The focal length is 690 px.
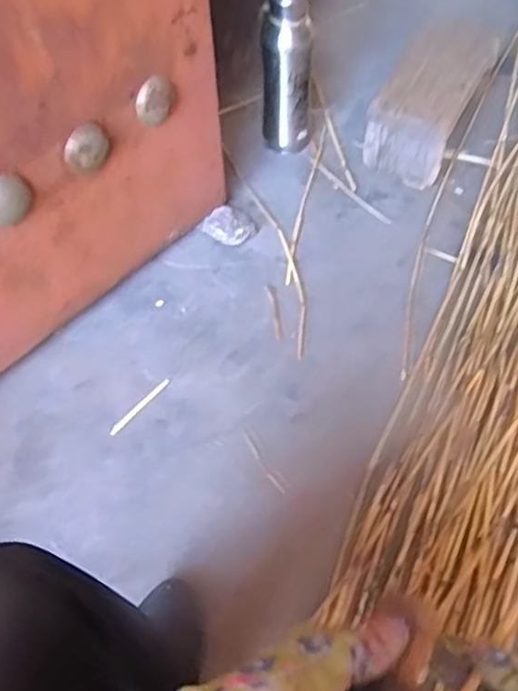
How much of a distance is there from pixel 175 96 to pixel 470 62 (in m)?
0.560

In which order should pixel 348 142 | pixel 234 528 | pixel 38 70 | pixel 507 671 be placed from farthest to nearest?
pixel 348 142, pixel 234 528, pixel 38 70, pixel 507 671

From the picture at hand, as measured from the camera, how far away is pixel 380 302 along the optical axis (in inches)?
40.66

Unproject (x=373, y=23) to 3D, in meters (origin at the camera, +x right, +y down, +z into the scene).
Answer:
(0.244, -0.680, 1.475)

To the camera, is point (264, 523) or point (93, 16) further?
point (264, 523)

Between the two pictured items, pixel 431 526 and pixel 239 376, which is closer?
pixel 431 526

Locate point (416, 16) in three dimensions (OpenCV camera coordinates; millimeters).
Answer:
(344, -713, 1505)

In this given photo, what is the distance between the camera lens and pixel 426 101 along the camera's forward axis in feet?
3.842

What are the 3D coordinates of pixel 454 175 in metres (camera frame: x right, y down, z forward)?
(0.345, -0.299, 1.203)

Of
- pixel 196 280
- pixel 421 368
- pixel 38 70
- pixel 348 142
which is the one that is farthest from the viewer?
pixel 348 142

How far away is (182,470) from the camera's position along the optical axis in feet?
2.930

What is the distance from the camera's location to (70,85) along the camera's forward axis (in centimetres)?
78.3

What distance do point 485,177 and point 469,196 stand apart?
0.041 metres

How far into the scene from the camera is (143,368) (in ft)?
3.224

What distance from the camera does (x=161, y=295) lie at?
1.065 meters

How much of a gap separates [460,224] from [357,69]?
45.2cm

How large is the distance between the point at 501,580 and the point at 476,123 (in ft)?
2.818

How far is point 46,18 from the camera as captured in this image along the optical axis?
28.31 inches

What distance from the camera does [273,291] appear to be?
1.064 m

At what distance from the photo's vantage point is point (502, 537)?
2.628ft

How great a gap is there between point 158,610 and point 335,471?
0.280m

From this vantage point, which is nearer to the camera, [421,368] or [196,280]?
[421,368]

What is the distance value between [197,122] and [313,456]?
486 millimetres
